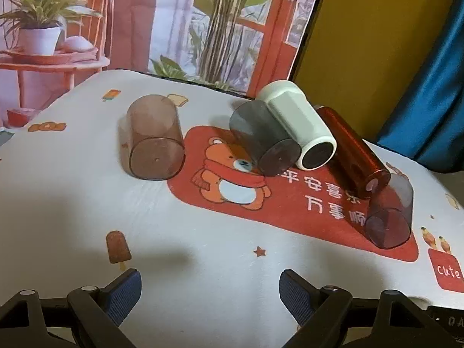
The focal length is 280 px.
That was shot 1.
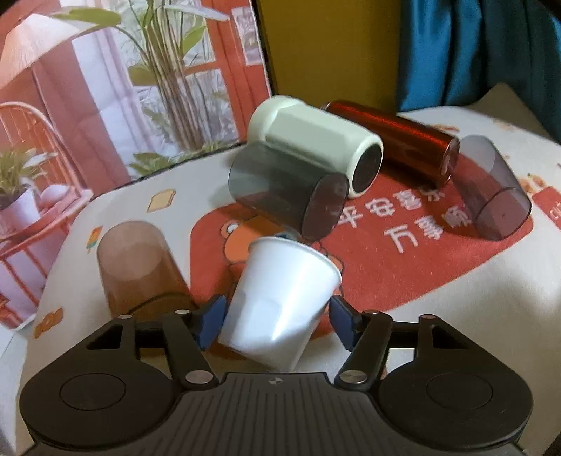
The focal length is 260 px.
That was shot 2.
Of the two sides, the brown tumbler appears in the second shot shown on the right.
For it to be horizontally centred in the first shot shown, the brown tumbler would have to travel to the left.
